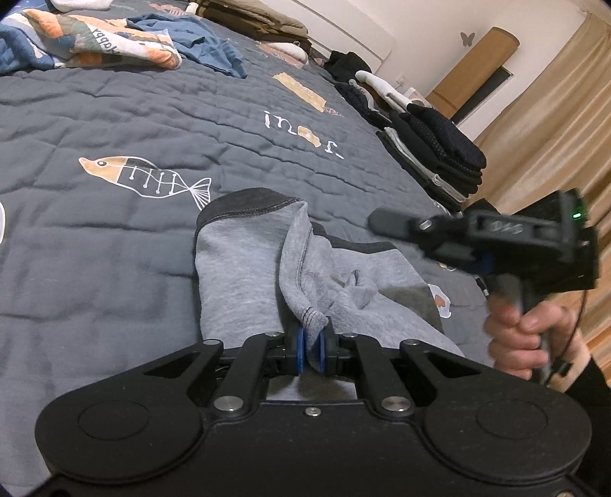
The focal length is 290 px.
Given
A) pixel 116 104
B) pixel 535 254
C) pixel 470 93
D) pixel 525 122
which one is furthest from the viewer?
pixel 470 93

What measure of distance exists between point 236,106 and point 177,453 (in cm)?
50.1

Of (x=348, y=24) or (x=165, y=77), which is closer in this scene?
(x=165, y=77)

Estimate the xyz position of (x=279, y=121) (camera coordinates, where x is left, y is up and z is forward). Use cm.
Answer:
(6.3, 24.6, 49.7)

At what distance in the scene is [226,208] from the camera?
19.2 cm

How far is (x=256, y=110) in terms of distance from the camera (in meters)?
0.469

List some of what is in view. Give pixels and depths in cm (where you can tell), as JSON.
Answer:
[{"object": "dark band", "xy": [248, 203]}, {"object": "fish motif", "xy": [147, 178], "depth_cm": 22.3}]

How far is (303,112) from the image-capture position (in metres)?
0.637

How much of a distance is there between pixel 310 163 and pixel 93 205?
350mm

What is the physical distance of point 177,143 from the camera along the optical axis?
0.910ft

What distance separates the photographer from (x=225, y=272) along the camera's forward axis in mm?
163

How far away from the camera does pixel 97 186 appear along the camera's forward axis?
0.181 m

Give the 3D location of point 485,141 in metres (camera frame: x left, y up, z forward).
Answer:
(-1.173, 0.750, 1.578)

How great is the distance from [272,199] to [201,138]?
0.607ft

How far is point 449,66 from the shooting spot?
1.773 m

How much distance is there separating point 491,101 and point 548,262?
2.118m

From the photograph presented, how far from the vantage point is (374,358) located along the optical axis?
85 mm

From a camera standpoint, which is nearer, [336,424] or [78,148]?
[336,424]
